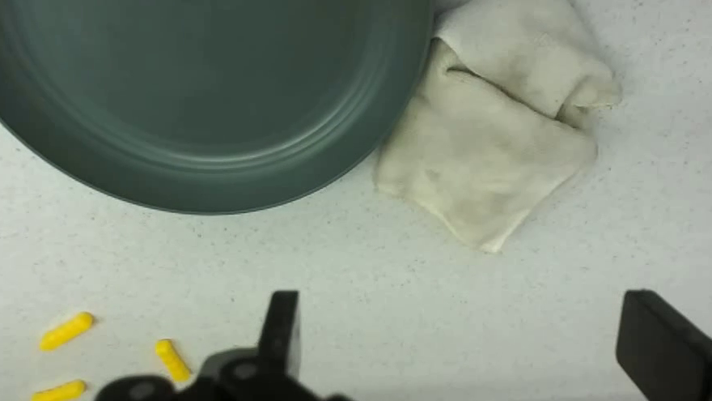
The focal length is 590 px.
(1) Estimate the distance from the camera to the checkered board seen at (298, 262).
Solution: Not in view
(2) Where in the image can you see the plate?
Solution: (188, 47)
(3) Give the depth of the spot at (50, 229) relative to the camera.
Solution: 42.6 cm
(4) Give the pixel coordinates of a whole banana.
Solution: No whole banana in this image
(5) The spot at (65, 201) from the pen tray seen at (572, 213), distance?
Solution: Not in the image
